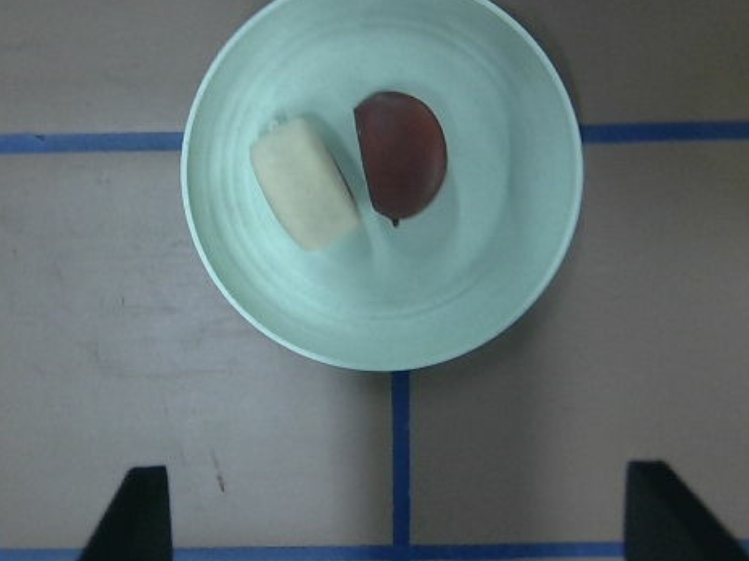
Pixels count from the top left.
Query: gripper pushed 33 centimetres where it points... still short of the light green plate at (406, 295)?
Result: no
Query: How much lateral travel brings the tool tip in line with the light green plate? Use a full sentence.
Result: For the fingers to line up with the light green plate, the hand should shift 2.5 centimetres right.
